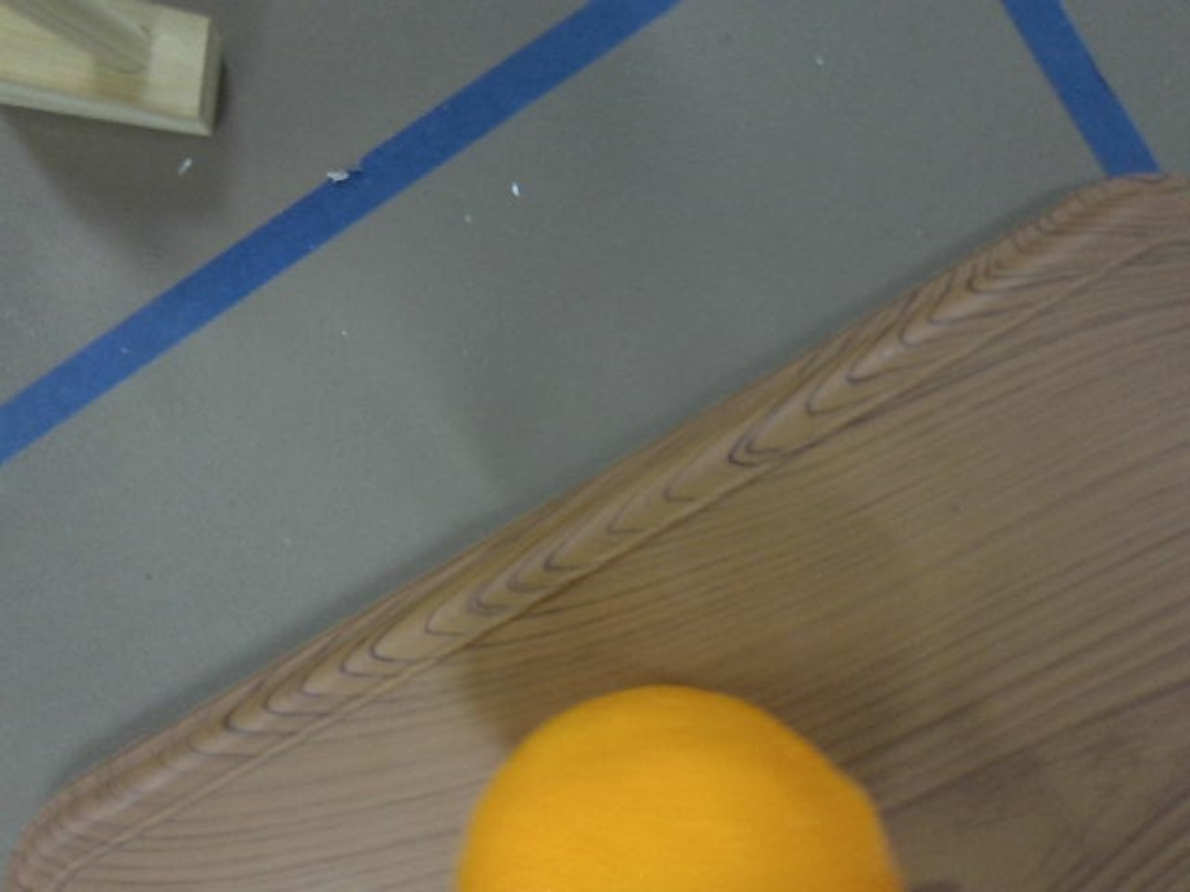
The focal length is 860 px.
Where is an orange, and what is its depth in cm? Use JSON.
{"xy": [674, 790], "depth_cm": 13.5}
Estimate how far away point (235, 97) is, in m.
0.17
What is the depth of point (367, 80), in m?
0.17
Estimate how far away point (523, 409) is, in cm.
18.2
